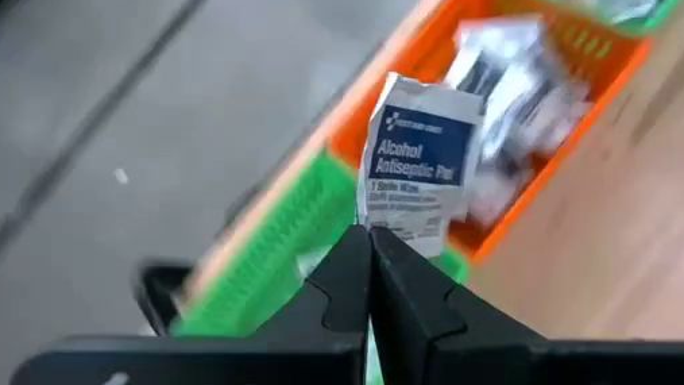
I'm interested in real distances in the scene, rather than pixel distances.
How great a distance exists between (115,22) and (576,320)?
204.4 cm

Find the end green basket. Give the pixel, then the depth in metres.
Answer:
(261, 245), 0.272 metres

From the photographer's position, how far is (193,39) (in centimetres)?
161.1

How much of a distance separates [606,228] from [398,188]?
0.209 metres

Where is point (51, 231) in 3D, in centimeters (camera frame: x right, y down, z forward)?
(-108.2, 14.6, 160.2)

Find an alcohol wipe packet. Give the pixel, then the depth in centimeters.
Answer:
(421,164), 11.3 centimeters

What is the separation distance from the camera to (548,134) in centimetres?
23.7

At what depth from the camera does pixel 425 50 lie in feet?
0.899

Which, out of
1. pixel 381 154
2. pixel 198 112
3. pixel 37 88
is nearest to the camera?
pixel 381 154

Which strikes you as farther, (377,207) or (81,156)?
(81,156)

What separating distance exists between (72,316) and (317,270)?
5.585 ft

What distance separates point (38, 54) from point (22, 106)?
25.2cm

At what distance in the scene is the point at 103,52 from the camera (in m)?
1.769

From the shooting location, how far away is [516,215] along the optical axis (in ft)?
0.758

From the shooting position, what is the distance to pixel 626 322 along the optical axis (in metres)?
0.247

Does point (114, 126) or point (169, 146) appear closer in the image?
point (169, 146)

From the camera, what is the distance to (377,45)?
1335mm

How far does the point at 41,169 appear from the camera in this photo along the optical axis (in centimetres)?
171.3

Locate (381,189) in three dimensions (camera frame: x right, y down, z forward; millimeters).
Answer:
(10, -1, 109)
